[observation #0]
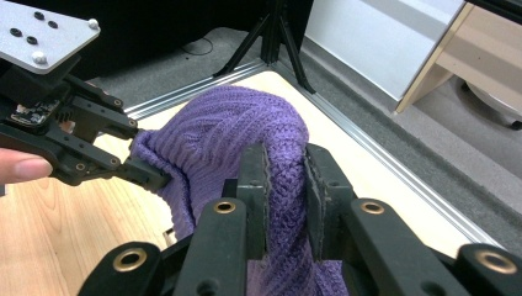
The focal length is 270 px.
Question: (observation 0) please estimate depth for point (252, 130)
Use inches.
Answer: Somewhere near 5 in.

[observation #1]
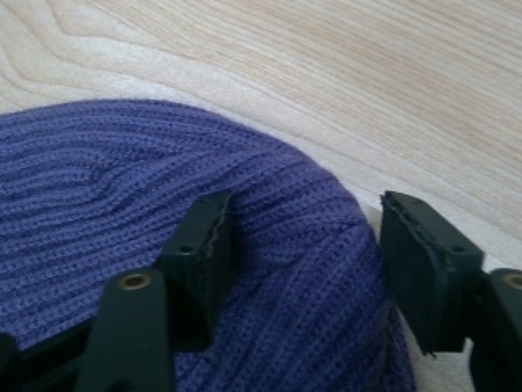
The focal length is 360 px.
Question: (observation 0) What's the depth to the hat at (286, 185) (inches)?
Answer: 4 in, roughly.

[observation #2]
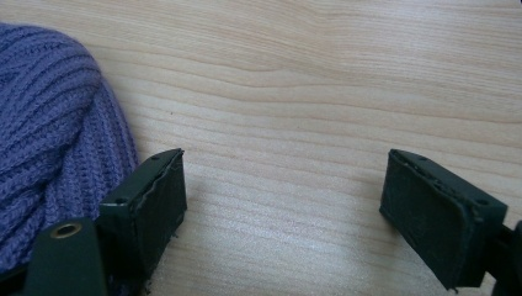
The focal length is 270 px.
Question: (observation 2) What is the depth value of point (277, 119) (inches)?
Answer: The depth is 5 in.

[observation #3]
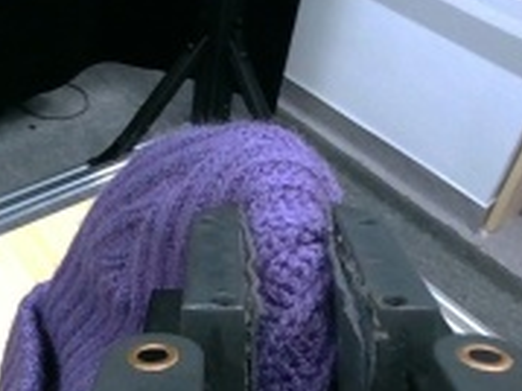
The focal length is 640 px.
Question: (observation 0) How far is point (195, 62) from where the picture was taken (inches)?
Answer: Around 62 in.

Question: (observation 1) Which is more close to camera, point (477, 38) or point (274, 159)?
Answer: That would be point (274, 159).

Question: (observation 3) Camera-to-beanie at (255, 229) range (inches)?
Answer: Looks like 4 in.

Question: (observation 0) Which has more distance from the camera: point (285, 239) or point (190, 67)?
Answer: Point (190, 67) is more distant.

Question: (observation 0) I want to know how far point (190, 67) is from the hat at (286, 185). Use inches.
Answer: Roughly 62 in.

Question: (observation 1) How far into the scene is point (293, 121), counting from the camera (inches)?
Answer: It's about 5 in away.

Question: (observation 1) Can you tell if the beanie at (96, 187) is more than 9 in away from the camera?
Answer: no

